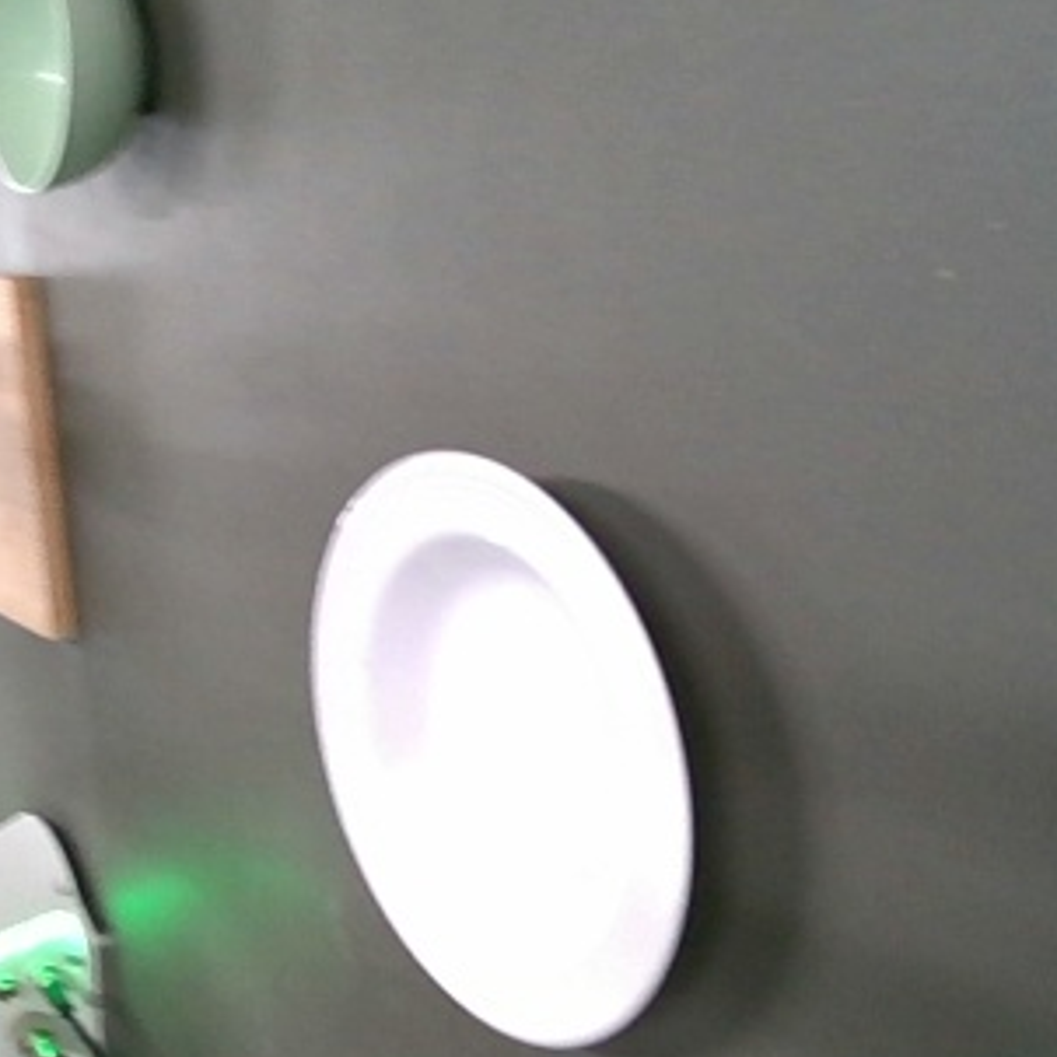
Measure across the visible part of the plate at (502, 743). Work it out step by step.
Physical size: about 21.6 cm
Edges: (405, 458), (599, 1039)
Apparent size = sqrt((599 - 405)^2 + (1039 - 458)^2) = 613 px
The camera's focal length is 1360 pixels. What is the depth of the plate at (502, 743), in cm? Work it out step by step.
Depth = focal length * physical size / apparent size = 1360 * 21.6 / 613 = 47.9 cm
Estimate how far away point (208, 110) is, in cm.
63.5
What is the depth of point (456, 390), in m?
0.519
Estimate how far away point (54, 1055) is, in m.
1.000
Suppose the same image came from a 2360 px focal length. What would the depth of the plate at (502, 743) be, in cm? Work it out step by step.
Depth = focal length * physical size / apparent size = 2360 * 21.6 / 613 = 83.2 cm
